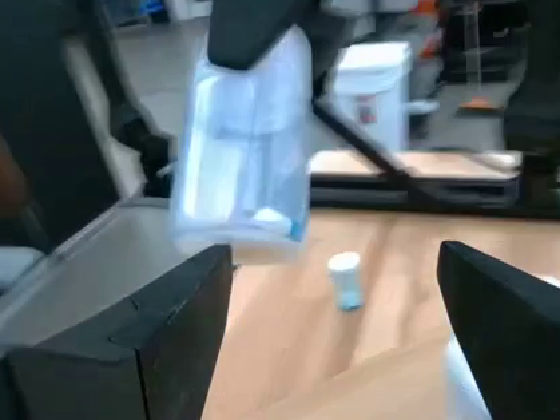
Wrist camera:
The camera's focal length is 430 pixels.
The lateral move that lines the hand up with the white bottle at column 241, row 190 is 2 cm to the left.
